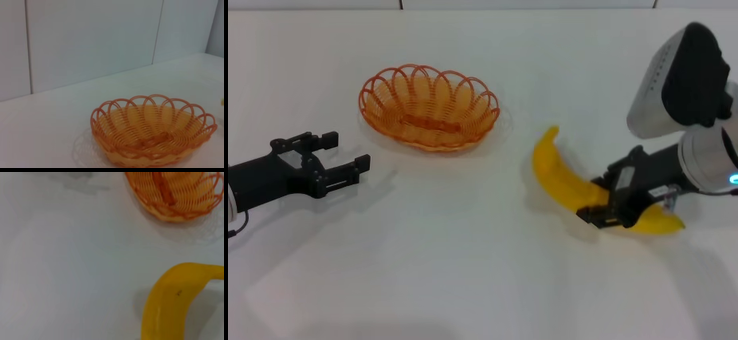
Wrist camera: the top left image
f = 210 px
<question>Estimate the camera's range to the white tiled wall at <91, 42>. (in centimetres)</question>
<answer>I'd say 47.2 cm.</answer>
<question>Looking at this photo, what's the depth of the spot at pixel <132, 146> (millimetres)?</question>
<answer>About 293 mm from the camera.</answer>
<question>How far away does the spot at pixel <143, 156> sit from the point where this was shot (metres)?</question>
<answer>0.219 m.</answer>
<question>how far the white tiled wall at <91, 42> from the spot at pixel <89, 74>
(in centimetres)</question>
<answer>Around 7.6 cm, point to point.</answer>
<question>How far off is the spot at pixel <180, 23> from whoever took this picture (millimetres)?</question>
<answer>Estimated at 705 mm.</answer>
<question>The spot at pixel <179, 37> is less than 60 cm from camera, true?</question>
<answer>No.</answer>
